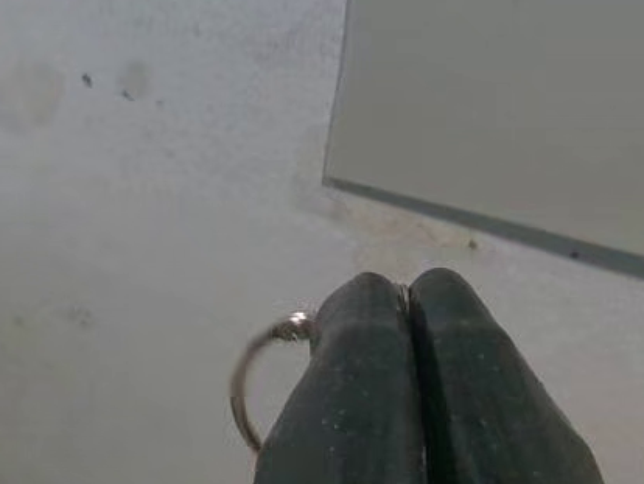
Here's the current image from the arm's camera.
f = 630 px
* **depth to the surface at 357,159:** 36.0 centimeters
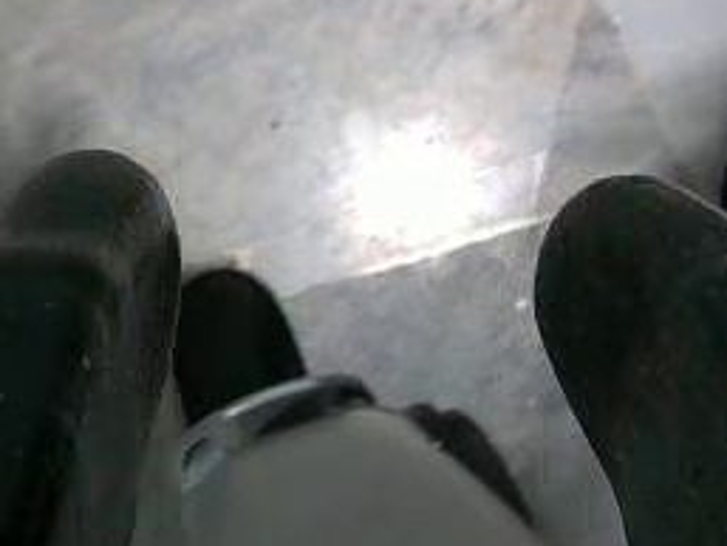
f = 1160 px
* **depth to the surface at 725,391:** 7.3 centimeters
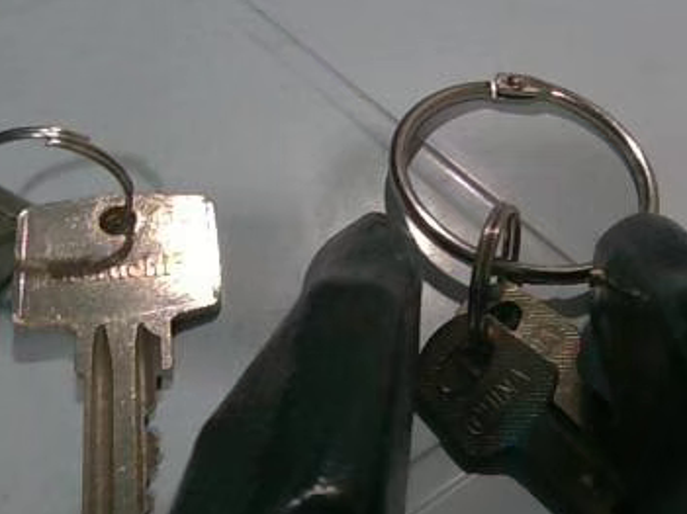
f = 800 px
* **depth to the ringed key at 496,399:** 9.6 centimeters
